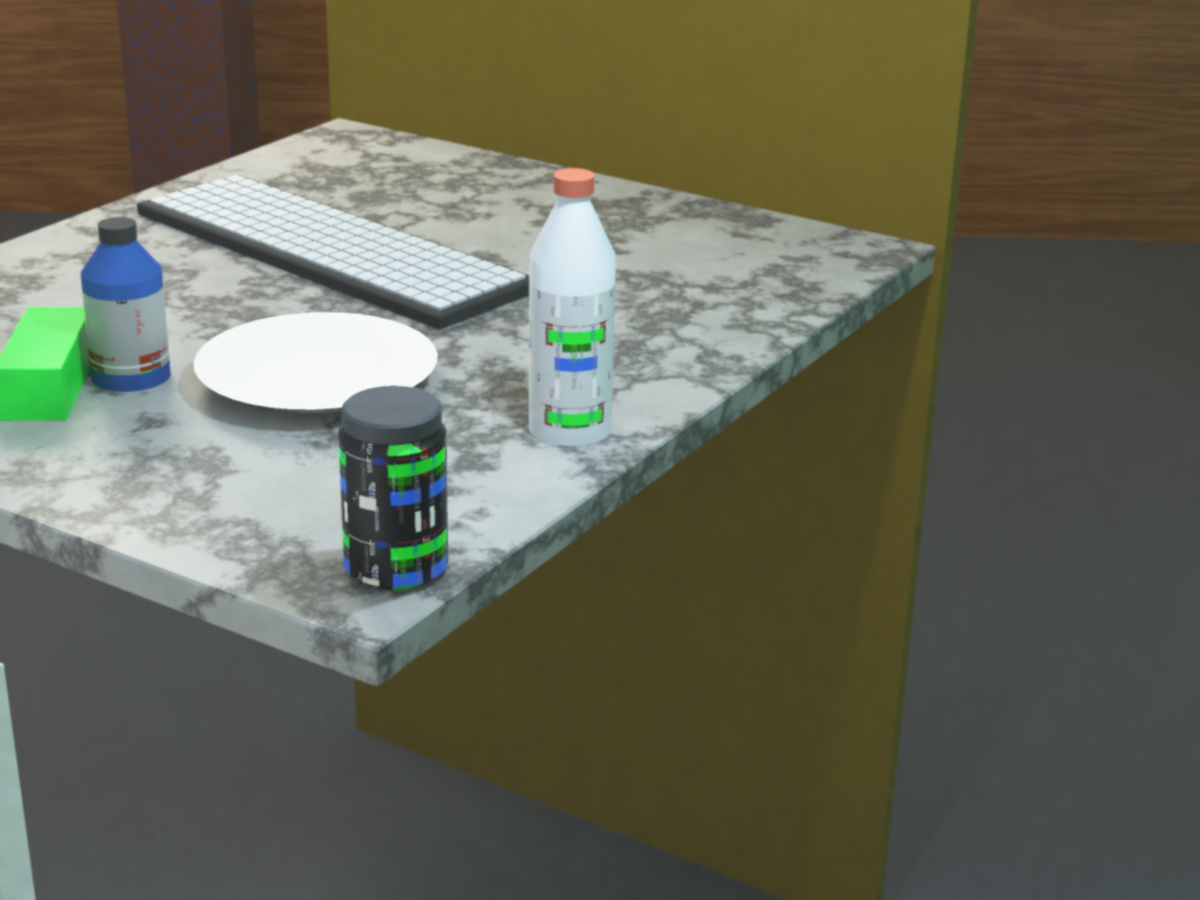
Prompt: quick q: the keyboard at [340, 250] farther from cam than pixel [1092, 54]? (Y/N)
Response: N

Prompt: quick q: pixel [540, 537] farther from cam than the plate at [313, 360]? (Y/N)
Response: N

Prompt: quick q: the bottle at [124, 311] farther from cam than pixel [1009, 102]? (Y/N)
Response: N

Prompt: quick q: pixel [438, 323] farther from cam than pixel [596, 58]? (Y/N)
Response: N

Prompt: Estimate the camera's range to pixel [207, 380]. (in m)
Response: 1.55

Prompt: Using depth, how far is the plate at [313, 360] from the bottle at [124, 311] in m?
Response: 0.17

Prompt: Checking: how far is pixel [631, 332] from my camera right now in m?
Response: 1.71

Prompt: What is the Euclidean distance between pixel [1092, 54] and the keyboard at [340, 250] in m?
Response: 2.90

